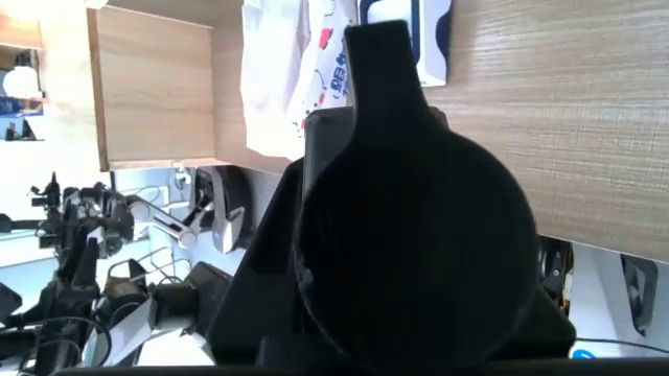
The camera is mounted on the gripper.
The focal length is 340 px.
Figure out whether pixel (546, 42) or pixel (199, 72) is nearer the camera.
pixel (546, 42)
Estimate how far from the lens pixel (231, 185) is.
1.925 m
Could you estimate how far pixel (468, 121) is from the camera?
0.390 m
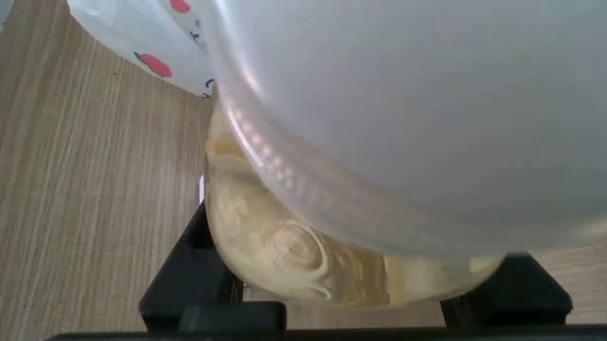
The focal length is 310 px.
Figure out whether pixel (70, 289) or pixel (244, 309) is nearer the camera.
pixel (244, 309)
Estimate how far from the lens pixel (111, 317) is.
0.191 m
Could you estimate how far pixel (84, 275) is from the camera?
0.193 m
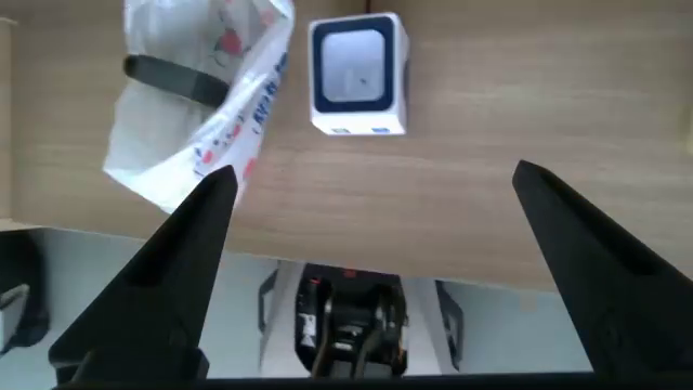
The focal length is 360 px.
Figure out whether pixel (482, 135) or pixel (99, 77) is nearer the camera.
pixel (482, 135)
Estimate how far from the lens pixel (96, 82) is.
0.523 m
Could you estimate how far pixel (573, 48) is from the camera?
0.349 m
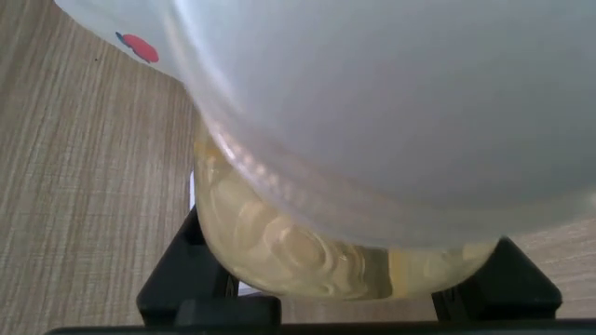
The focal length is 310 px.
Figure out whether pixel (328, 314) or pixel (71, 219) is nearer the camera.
pixel (71, 219)
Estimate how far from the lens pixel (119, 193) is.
0.195 m
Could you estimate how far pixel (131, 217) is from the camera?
0.192 m
